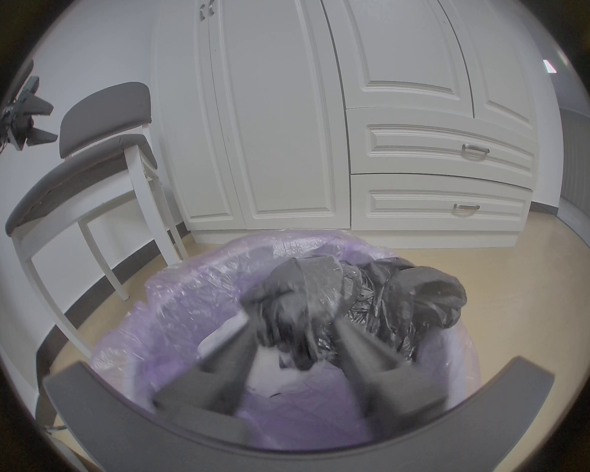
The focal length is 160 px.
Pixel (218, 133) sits 0.464 metres from the camera.
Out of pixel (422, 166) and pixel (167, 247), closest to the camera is pixel (167, 247).
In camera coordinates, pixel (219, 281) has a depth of 0.157 metres.
